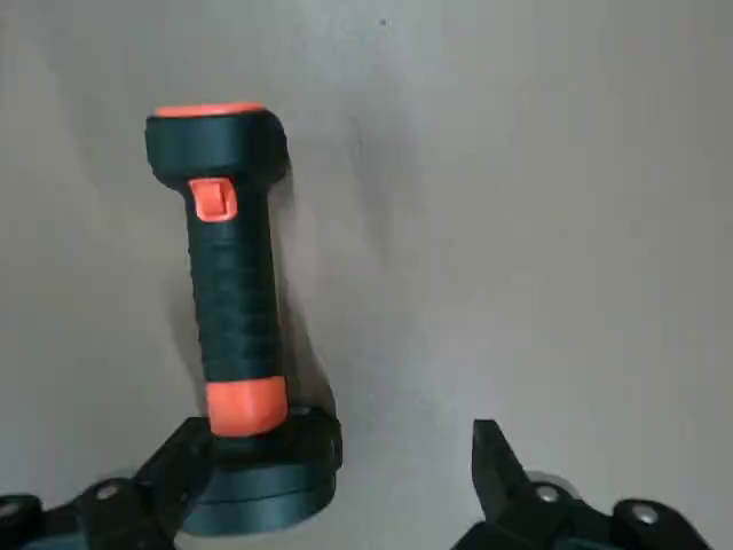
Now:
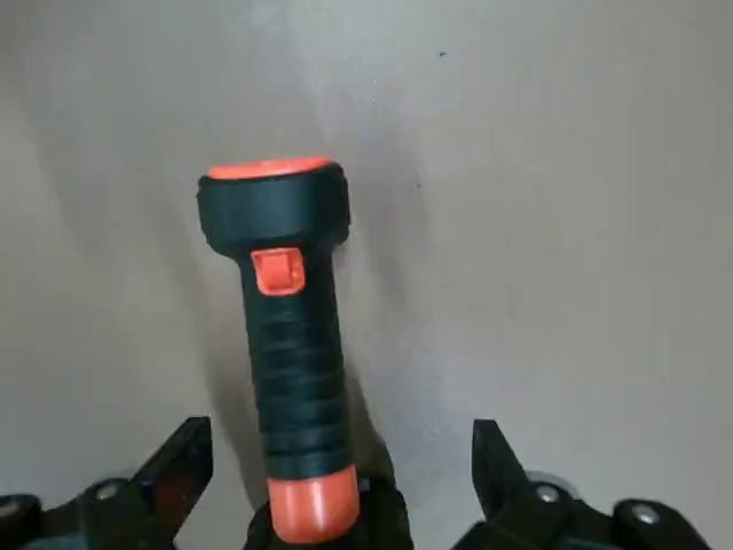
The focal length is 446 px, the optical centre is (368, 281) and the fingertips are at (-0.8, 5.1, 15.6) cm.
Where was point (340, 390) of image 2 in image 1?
[269, 308]
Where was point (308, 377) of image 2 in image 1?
[239, 293]
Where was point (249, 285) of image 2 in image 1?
[191, 213]
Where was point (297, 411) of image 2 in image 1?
[228, 322]
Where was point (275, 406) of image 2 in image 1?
[209, 316]
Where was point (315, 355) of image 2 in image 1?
[246, 275]
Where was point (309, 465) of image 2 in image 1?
[239, 370]
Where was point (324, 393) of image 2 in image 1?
[253, 309]
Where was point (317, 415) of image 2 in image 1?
[247, 327]
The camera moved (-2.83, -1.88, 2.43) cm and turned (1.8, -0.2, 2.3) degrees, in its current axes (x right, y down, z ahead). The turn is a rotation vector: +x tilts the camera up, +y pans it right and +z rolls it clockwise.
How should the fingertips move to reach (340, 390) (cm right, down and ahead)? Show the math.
Same point in image 1: (269, 308)
Lens distortion: small
With the camera's turn undone = (269, 308) rotated by (-1.8, 0.2, -2.3) degrees = (272, 326)
Shift in x = 272 - 340 = -68 px
Pixels from centre = 272 - 368 = -96 px
Depth = (focal length * move right - pixels from centre * move ahead) / shift = (446 * (-2.83) - (-96) * 2.43) / (-68) = (-1262.18 - (-233.28)) / (-68) = -1028.9 / (-68) = 15.1 cm
Right of the camera = (x - centre x) * depth / focal length = (340 - 368) * 15.1 / 446 = -0.9 cm
Down from the camera = (y - centre y) * depth / focal length = (390 - 281) * 15.1 / 446 = 3.7 cm
Offset = (right, down, depth) - fingertips = (-0.9, 3.7, 15.1) - (-0.8, 5.1, 15.6) = (-0.1, -1.4, -0.5) cm
Between the fingers? maybe
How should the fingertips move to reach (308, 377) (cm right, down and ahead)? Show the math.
Same point in image 1: (239, 293)
Lens distortion: small
With the camera's turn undone = (239, 293) rotated by (-1.8, 0.2, -2.3) degrees = (241, 312)
Shift in x = 241 - 308 = -67 px
Pixels from centre = 241 - 368 = -127 px
Depth = (focal length * move right - pixels from centre * move ahead) / shift = (446 * (-2.83) - (-127) * 2.43) / (-67) = (-1262.18 - (-308.61)) / (-67) = -953.57 / (-67) = 14.2 cm
Right of the camera = (x - centre x) * depth / focal length = (308 - 368) * 14.2 / 446 = -1.9 cm
Down from the camera = (y - centre y) * depth / focal length = (377 - 281) * 14.2 / 446 = 3.1 cm
Offset = (right, down, depth) - fingertips = (-1.9, 3.1, 14.2) - (-0.8, 5.1, 15.6) = (-1.1, -2.0, -1.4) cm
Between the fingers? no
